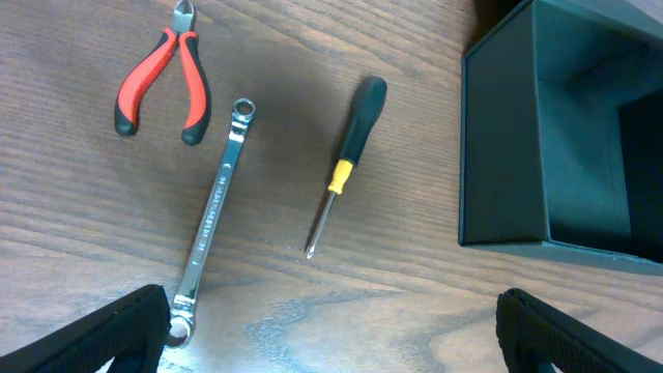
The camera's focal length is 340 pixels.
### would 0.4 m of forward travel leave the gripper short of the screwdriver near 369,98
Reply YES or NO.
NO.

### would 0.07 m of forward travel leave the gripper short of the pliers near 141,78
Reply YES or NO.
YES.

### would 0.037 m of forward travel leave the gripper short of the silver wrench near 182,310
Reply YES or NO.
YES.

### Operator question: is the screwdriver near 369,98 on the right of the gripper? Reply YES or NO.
YES.

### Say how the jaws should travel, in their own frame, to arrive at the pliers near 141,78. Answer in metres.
Left: 0.126 m, then up: 0.040 m, then forward: 0.158 m.

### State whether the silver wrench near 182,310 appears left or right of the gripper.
Left.

